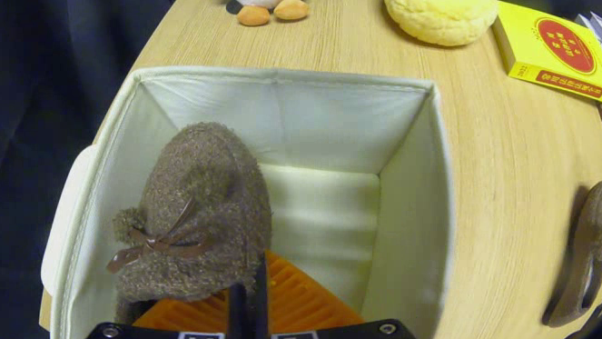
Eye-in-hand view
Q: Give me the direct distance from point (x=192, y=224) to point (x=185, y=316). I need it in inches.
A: They're about 1.9 inches apart.
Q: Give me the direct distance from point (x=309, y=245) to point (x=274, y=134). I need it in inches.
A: They're about 5.1 inches apart.
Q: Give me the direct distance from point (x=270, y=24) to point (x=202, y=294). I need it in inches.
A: They're about 17.2 inches apart.
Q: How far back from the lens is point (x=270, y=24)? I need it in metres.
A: Roughly 0.407 metres.
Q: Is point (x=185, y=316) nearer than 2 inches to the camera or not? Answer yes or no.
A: no
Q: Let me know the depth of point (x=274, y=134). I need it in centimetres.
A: Approximately 23.4 centimetres.
